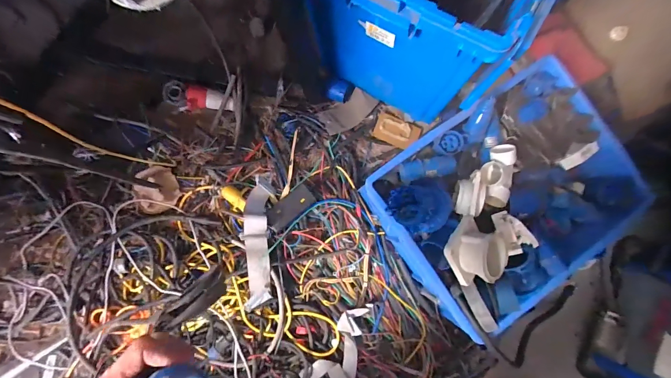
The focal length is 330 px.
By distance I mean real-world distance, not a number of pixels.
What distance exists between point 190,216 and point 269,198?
0.20 meters

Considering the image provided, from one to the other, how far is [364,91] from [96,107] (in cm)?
70.9

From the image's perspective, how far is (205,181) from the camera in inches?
32.78

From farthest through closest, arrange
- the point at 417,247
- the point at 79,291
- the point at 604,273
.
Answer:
1. the point at 604,273
2. the point at 79,291
3. the point at 417,247

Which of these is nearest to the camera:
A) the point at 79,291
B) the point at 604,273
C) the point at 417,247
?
the point at 417,247

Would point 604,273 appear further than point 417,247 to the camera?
Yes

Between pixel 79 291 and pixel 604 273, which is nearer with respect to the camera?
pixel 79 291

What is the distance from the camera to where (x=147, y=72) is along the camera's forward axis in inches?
35.06

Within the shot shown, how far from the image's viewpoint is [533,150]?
703 millimetres

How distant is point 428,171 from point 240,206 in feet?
1.44

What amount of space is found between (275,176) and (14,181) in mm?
626

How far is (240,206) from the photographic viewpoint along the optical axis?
0.79 meters

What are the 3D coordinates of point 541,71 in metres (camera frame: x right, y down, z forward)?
(0.451, -0.258, 0.721)

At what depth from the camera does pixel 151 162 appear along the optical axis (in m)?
0.84

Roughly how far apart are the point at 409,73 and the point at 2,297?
1.10 m

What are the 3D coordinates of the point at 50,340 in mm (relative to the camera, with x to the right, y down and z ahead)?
(-700, 371, 808)

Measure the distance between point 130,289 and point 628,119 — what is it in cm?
157.3

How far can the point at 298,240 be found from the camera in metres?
0.84

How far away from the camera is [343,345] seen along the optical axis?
0.80 metres

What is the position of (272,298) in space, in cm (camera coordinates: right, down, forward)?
(-15.0, 25.9, 78.0)

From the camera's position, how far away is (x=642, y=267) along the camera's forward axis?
807 mm

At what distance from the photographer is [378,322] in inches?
32.63
